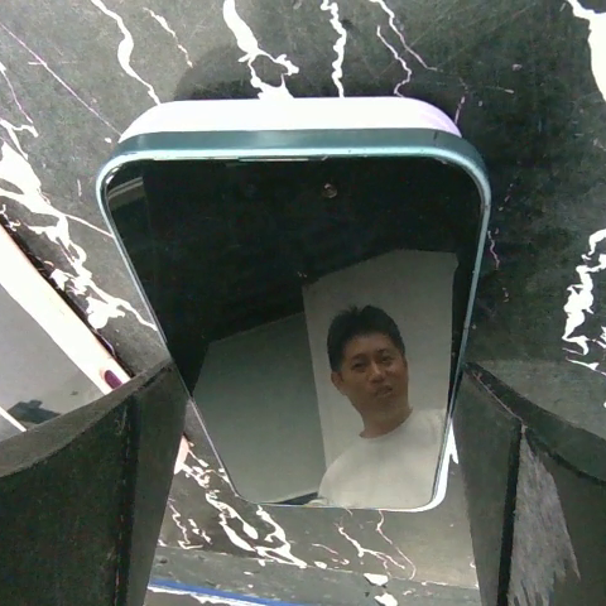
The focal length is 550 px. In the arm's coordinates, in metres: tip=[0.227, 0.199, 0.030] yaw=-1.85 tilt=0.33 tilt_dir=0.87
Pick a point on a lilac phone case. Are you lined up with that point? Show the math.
Lilac phone case: at (292, 115)
Where the gripper would land: (319, 373)
Offset right in the image ≈ -0.004 m
Offset up in the image ≈ 0.071 m
Image right, in the arm's axes = (cos(yaw), sin(yaw)) = (cos(-1.85), sin(-1.85)) = (-0.276, -0.961)
Image up, in the arm's axes = (-sin(yaw), cos(yaw)) = (0.961, -0.276)
Move = offset right * image right + offset up * image up = -0.004 * (-0.276, -0.961) + 0.071 * (0.961, -0.276) = (0.069, -0.016) m
Goal = tip + move = (0.227, 0.199) + (0.069, -0.016) = (0.296, 0.183) m
Length of the move = sqrt(0.069^2 + (-0.016)^2) = 0.071 m
Lined up (within 0.02 m)? 0.071 >= 0.02, so no
